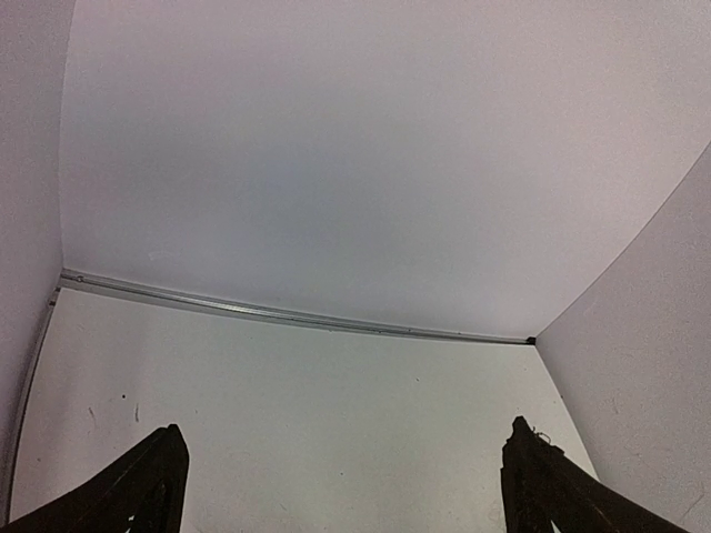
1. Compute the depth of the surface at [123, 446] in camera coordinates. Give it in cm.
38 centimetres
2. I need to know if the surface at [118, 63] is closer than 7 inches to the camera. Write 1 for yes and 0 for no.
0
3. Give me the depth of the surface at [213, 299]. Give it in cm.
62 centimetres
